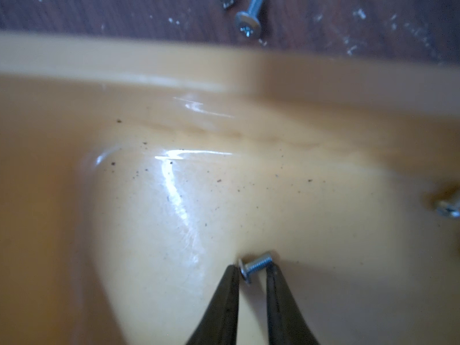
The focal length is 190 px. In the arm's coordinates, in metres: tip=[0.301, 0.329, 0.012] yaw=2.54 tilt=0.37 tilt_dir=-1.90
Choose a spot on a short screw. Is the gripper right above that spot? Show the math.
Short screw: at (248, 24)
Spot straight below the gripper: (250, 278)
Gap right in the picture ≈ -0.001 m
Gap up in the picture ≈ 0.110 m
Picture right, in the arm's axes = (cos(yaw), sin(yaw)) = (cos(2.54), sin(2.54)) = (-0.824, 0.566)
Picture up, in the arm's axes = (-sin(yaw), cos(yaw)) = (-0.566, -0.824)
Move = gap right × picture right + gap up × picture up = -0.001 × (-0.824, 0.566) + 0.110 × (-0.566, -0.824) = (-0.061, -0.091) m
Goal = tip + move = (0.301, 0.329) + (-0.061, -0.091) = (0.240, 0.238) m
Distance to move = √((-0.061)² + (-0.091)²) = 0.110 m
Lined up (within 0.02 m)? 0.110 ≥ 0.02, so no
